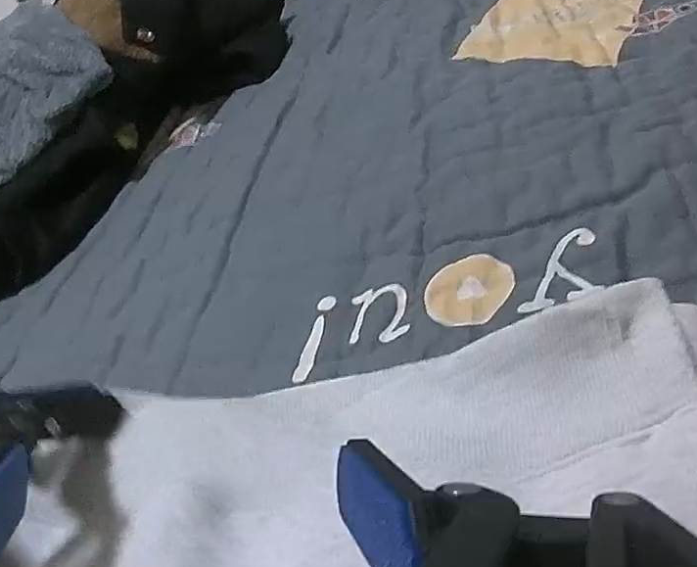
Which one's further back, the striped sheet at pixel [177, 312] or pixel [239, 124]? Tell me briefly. I'd need a view that shows the striped sheet, and this one doesn't.
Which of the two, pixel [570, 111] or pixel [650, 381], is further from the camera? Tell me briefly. The more distant is pixel [570, 111].
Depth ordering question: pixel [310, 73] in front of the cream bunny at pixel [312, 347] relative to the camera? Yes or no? The camera can't see the cream bunny from here.
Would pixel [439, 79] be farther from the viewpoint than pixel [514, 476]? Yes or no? yes
